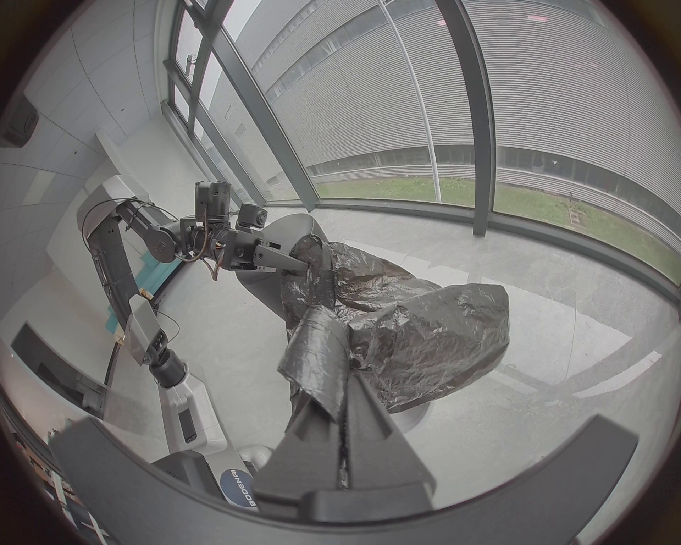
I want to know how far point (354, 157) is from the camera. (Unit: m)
~1.152 meters
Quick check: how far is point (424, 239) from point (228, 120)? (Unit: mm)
~2508 millimeters
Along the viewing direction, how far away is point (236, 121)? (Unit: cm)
~151.1 centimeters
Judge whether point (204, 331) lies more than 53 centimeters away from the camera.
Yes
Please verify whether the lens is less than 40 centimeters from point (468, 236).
No
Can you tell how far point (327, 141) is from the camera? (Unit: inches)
~45.8 inches
